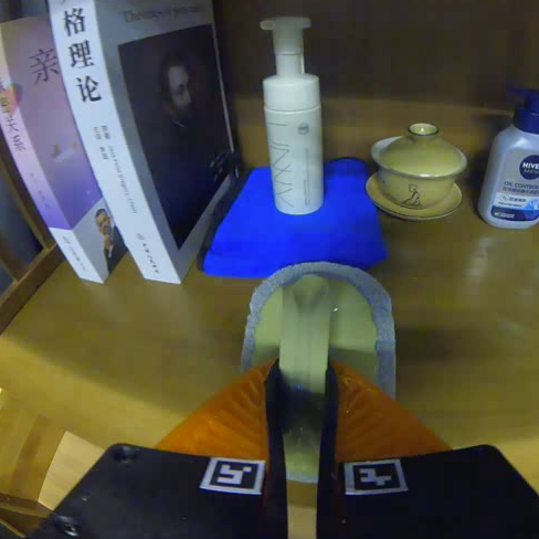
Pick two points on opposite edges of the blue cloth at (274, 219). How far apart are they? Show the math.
Real span ≈ 12.4 cm
Edge pixels: (219, 224), (377, 211)
Span in the image = √((377 - 219)² + (224 - 211)²) = 159 px
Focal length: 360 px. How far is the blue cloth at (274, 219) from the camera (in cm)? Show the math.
Distance from the camera = focal length × real span / span in the image = 360 × 12.4 / 159 = 28.1 cm
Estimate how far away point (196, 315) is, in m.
0.23
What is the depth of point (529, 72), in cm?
27.1
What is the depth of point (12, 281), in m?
0.23
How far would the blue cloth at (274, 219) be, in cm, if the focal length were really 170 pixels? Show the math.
Distance from the camera = focal length × real span / span in the image = 170 × 12.4 / 159 = 13.3 cm
